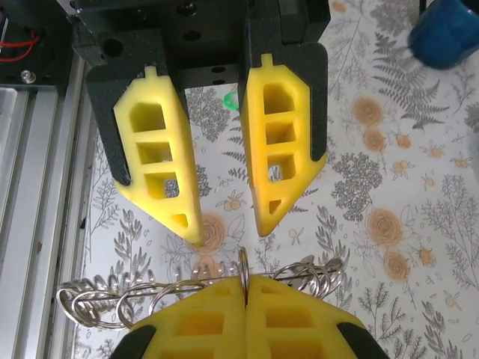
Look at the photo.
In gripper coordinates, the offset from the fingertips to the tiny green-headed key is 14 millimetres left, 11 millimetres up and 285 millimetres forward.
From the hand camera's perspective, the blue mug is offset from the gripper centerline by 87 millimetres up.
I need to move sideways to line up with the blue mug, and the move is 256 millimetres right.
The blue mug lies ahead of the gripper tips, along the gripper axis, by 327 millimetres.
